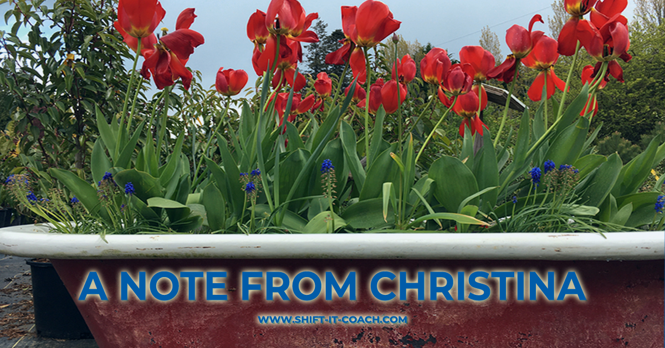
The tulip petal at pixel (x=183, y=42) is roughly 49 millimetres across.
Along the camera's viewing axis, the tulip flower at pixel (x=172, y=55) is 965 millimetres out.
The span of the tulip flower at pixel (x=172, y=55) along its longest direction is 133 millimetres.
